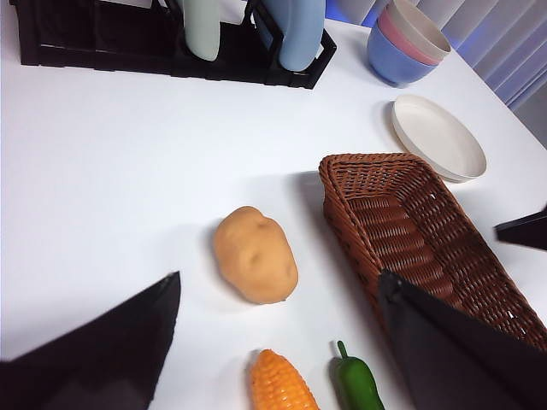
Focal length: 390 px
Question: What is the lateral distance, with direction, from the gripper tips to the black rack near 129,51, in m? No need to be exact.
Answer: left 0.18

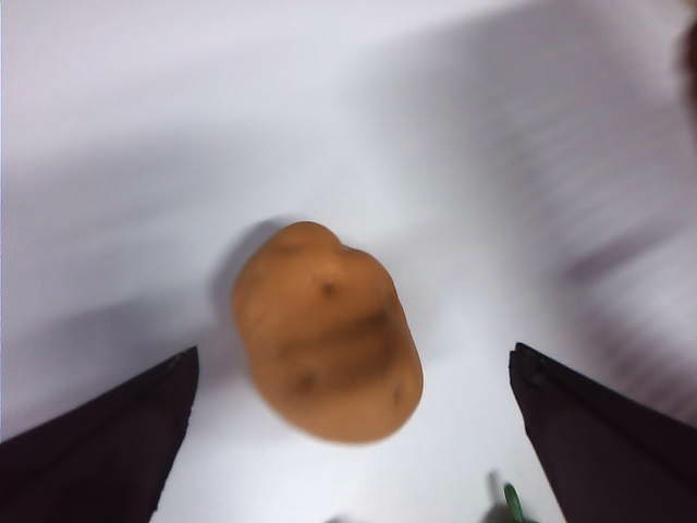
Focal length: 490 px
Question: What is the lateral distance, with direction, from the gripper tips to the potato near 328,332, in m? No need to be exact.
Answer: left 0.01

